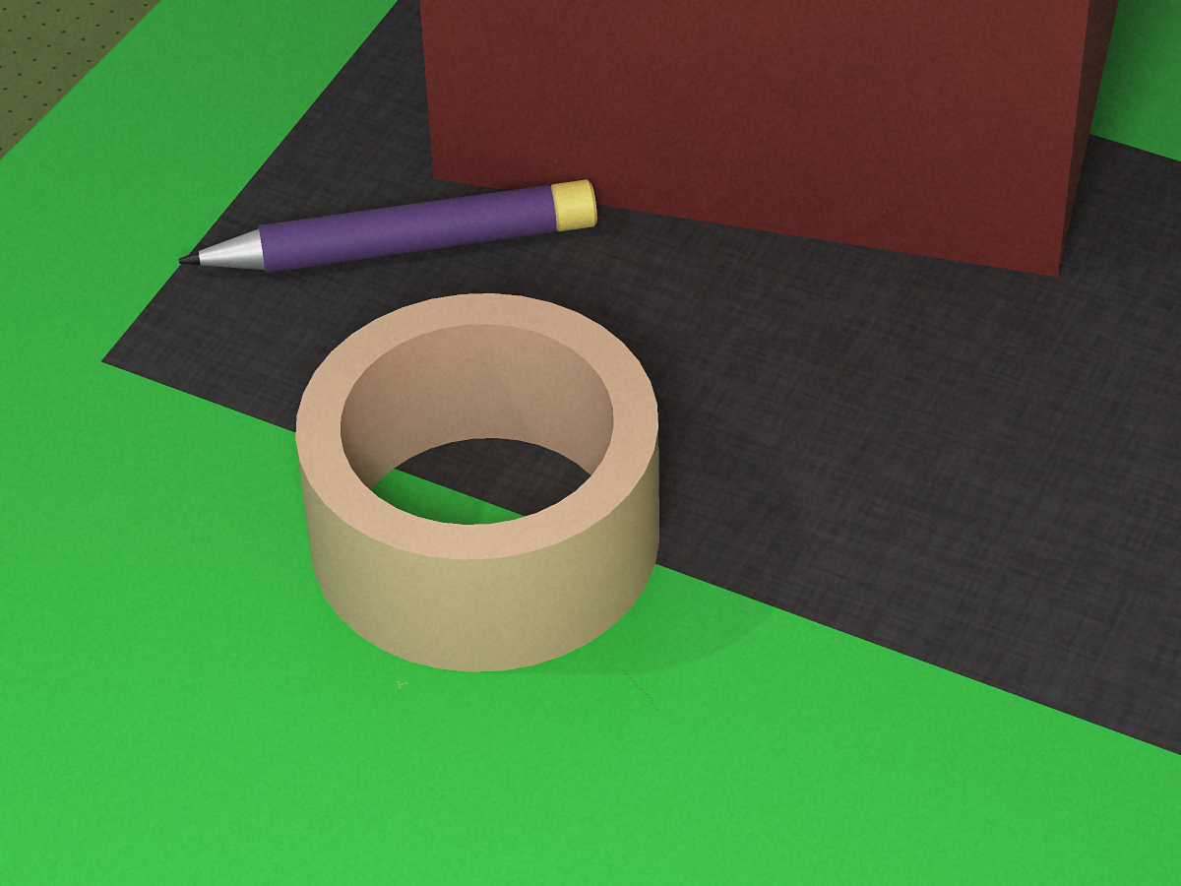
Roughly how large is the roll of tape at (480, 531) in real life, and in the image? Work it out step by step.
Physical span ≈ 11.1 cm
Endpoints: (472, 294), (485, 670)
Apparent span = √((485 - 472)² + (670 - 294)²) = 376 px
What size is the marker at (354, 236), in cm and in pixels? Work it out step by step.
Physical span ≈ 13.0 cm
Endpoints: (179, 261), (594, 202)
Apparent span = √((594 - 179)² + (261 - 202)²) = 419 px
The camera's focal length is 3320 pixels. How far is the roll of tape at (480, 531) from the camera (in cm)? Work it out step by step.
Distance = focal length · physical span / apparent span = 3320 · 11.1 / 376 = 98.0 cm
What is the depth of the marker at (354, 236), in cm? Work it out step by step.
Distance = focal length · physical span / apparent span = 3320 · 13.0 / 419 = 103.0 cm
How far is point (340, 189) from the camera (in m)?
1.056
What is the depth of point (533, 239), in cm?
103.9
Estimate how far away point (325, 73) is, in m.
1.095
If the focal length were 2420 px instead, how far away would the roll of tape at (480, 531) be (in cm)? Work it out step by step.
Distance = focal length · physical span / apparent span = 2420 · 11.1 / 376 = 71.4 cm
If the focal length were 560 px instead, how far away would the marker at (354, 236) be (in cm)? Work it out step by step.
Distance = focal length · physical span / apparent span = 560 · 13.0 / 419 = 17.4 cm
